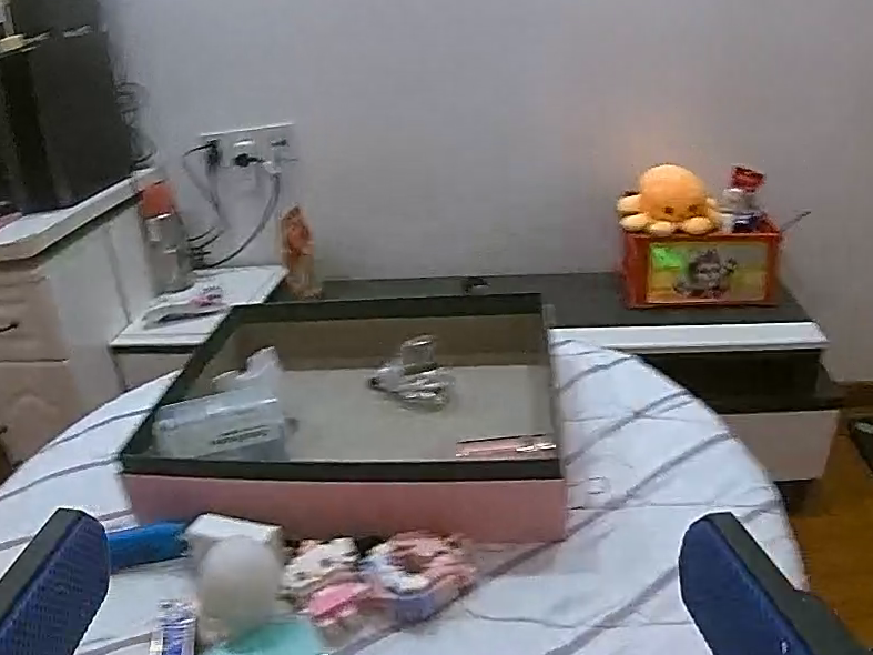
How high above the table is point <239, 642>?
around 2.4 cm
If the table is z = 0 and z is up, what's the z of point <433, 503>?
around 2.8 cm
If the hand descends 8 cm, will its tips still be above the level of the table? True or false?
true
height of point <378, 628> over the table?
around 0.0 cm
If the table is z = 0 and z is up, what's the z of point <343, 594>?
around 1.5 cm
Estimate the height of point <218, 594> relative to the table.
around 4.7 cm
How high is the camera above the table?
around 28.6 cm
